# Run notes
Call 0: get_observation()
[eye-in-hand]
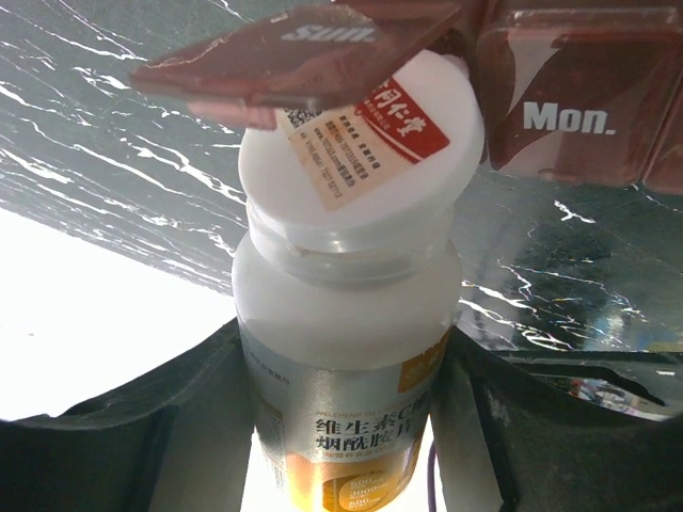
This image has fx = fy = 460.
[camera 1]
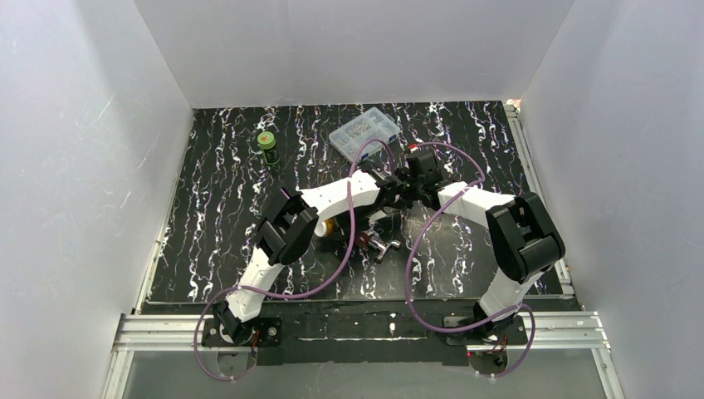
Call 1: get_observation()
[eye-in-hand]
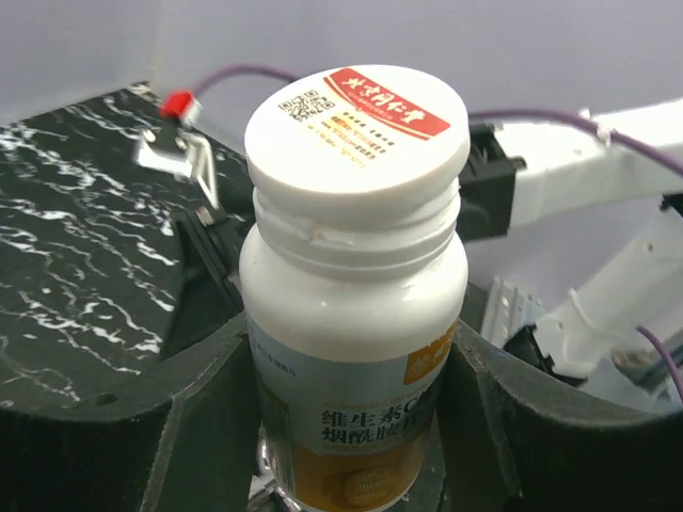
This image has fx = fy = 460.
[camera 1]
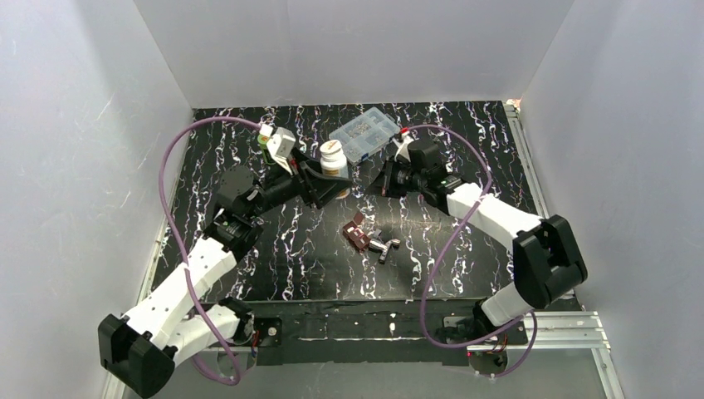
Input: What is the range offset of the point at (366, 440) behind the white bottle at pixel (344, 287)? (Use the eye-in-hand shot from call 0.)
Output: 2.1 cm
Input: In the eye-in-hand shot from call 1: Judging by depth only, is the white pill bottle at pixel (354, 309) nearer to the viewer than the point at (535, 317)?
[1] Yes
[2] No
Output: 1
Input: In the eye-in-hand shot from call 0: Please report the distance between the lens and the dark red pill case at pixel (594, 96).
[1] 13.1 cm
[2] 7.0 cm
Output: 2
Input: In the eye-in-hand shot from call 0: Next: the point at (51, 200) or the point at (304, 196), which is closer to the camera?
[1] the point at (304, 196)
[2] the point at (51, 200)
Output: 1
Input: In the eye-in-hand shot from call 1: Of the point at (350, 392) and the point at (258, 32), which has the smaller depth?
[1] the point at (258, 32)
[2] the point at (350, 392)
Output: 2
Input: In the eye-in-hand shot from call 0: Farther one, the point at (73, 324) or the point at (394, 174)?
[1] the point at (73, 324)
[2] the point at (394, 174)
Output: 1
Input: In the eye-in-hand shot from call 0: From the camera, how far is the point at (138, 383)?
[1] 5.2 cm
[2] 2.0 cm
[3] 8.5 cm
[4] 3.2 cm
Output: 3
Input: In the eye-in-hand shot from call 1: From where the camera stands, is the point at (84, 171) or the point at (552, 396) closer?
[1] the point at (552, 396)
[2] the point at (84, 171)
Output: 1
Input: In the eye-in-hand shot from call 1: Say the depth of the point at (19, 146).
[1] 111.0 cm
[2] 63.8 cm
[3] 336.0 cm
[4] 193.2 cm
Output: 2
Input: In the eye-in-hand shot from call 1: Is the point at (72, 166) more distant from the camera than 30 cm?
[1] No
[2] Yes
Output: 2
